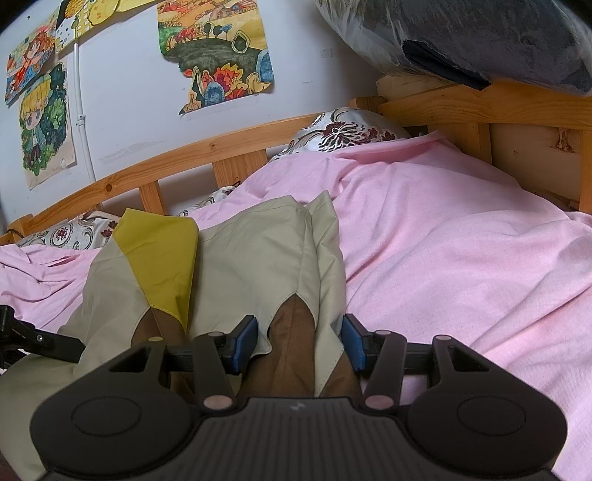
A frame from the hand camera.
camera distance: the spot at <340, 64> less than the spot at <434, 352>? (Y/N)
N

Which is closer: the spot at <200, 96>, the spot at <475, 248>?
the spot at <475, 248>

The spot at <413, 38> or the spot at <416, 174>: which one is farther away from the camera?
the spot at <416, 174>

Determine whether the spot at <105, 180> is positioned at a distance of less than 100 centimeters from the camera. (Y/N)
Y

